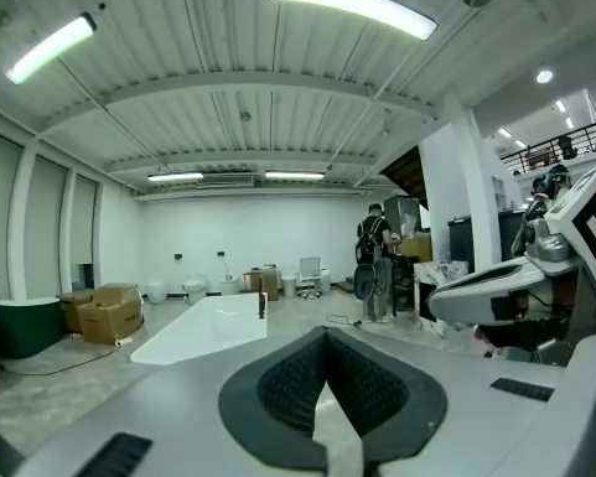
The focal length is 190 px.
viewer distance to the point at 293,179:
4.8 meters
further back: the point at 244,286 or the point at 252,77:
the point at 244,286
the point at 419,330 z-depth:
1.8 meters
